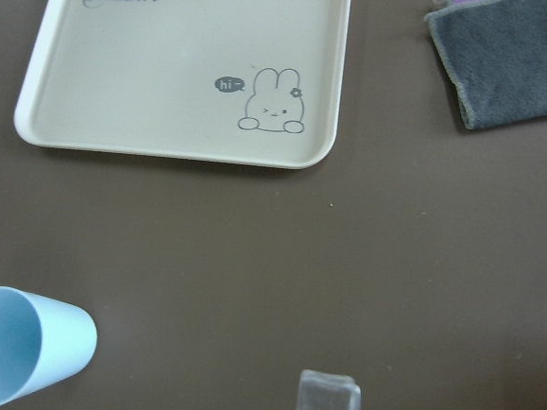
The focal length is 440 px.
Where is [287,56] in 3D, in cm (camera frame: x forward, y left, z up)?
(40.5, -1.3, 13.8)

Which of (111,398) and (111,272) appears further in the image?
(111,272)

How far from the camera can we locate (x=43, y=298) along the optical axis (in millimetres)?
325

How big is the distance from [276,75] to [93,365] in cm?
29.6

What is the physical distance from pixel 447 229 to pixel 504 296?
64 mm

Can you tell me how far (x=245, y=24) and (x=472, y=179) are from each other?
0.25m

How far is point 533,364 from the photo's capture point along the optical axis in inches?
12.22

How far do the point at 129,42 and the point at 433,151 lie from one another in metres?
0.31

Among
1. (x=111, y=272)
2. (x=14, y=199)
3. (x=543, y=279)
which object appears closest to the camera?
(x=543, y=279)

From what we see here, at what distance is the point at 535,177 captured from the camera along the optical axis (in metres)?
0.34

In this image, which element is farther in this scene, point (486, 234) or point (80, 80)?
point (80, 80)

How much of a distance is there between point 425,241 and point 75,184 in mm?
314

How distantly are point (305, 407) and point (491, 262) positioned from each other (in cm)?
24.0

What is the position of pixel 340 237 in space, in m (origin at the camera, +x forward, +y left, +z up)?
(0.356, -0.055, -0.027)

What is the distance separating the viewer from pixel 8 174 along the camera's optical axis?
0.42 m

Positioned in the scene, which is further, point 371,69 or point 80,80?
point 80,80

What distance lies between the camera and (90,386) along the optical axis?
14.12 inches

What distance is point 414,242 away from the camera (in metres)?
0.35

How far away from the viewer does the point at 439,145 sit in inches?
14.26

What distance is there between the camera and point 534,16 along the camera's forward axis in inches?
14.45

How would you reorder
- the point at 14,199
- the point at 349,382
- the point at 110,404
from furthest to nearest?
the point at 14,199 → the point at 110,404 → the point at 349,382

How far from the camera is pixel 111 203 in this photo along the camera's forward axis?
1.304 ft

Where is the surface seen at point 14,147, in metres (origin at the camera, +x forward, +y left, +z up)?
(0.429, 0.251, 0.056)
